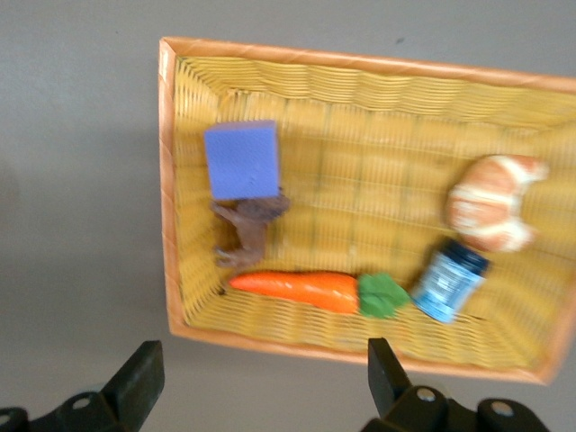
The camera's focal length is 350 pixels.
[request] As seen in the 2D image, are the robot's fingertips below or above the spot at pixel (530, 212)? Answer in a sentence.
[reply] The robot's fingertips appear below the spot at pixel (530, 212) in the 2D image.
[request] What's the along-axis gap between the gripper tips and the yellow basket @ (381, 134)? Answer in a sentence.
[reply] The approach-axis offset between the TCP and the yellow basket is 20.1 cm.
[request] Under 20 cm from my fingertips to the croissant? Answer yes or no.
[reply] No.
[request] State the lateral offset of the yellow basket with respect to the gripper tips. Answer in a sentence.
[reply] For the fingers to line up with the yellow basket, the hand should shift 10.5 cm right.
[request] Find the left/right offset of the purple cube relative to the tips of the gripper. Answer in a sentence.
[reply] The off-center distance of the purple cube from the gripper centerline is 3.0 cm left.
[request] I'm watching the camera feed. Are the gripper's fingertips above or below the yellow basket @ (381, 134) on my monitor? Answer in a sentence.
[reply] In the photo, the gripper's fingertips are below the yellow basket @ (381, 134).
